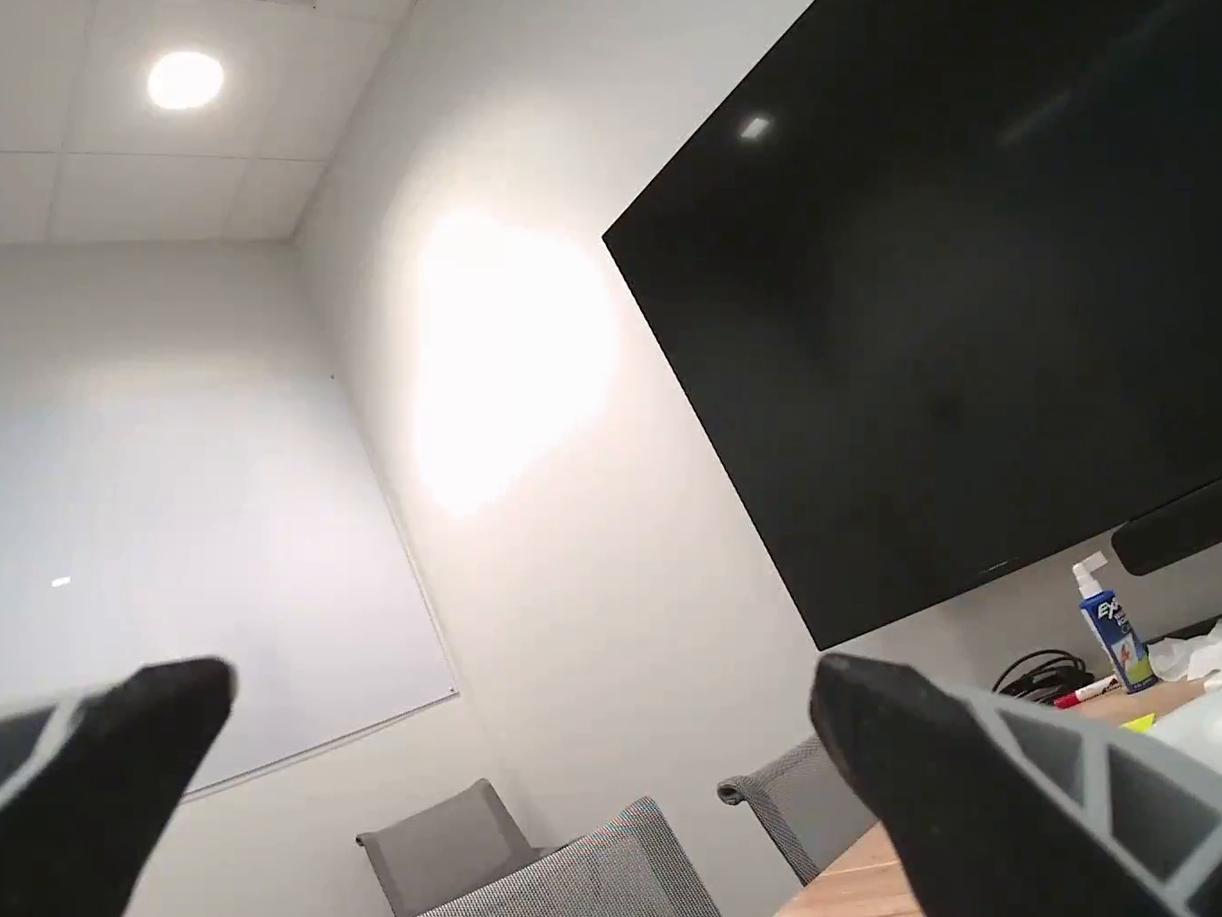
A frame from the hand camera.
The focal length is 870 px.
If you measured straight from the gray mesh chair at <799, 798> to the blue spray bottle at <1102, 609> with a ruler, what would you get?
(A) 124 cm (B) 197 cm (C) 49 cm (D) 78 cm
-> (C) 49 cm
